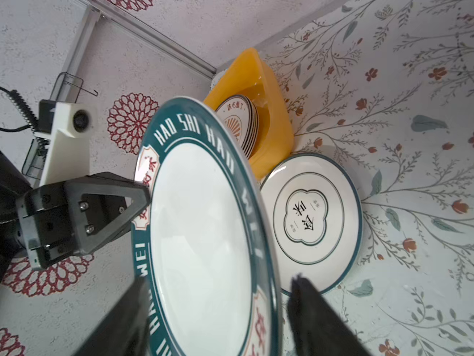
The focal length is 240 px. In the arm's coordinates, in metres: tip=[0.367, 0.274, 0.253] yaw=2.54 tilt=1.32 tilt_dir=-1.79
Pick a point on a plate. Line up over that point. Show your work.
Plate: at (308, 189)
Going straight down, the gripper lands at: (252, 295)
Error right in the picture ≈ -0.093 m (measured in the arm's xy plane; from this camera angle, the point appears right of the landing spot)
Error up in the picture ≈ 0.155 m
Picture right, in the arm's axes = (cos(yaw), sin(yaw)) = (cos(2.54), sin(2.54)) = (-0.824, 0.566)
Picture up, in the arm's axes = (-sin(yaw), cos(yaw)) = (-0.566, -0.824)
Move = error right * picture right + error up * picture up = -0.093 * (-0.824, 0.566) + 0.155 * (-0.566, -0.824) = (-0.011, -0.180) m
Goal = tip + move = (0.367, 0.274) + (-0.011, -0.180) = (0.356, 0.094) m
Length of the move = sqrt((-0.011)^2 + (-0.180)^2) = 0.180 m
Lined up before moving (within 0.02 m)? 0.180 >= 0.02, so no
